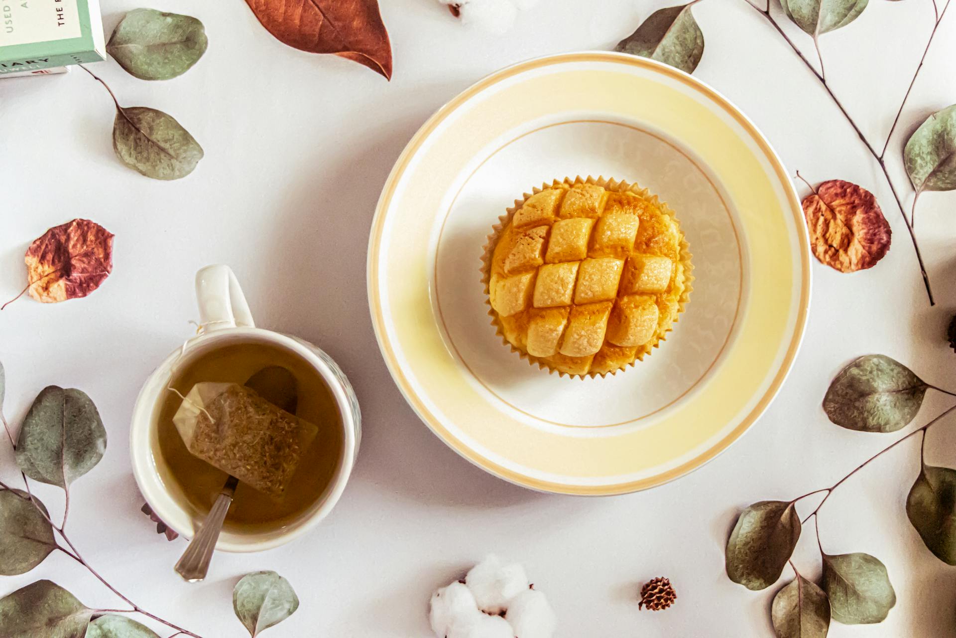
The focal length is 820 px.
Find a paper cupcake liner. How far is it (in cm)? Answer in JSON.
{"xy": [613, 189], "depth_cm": 34.8}
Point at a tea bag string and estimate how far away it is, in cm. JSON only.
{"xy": [182, 354], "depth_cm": 30.4}
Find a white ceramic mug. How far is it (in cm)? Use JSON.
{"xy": [219, 334], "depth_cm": 30.2}
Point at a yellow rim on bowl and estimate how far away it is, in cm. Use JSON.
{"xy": [620, 443], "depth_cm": 33.7}
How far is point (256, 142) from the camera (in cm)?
35.5
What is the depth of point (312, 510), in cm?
31.6
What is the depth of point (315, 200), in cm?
35.6
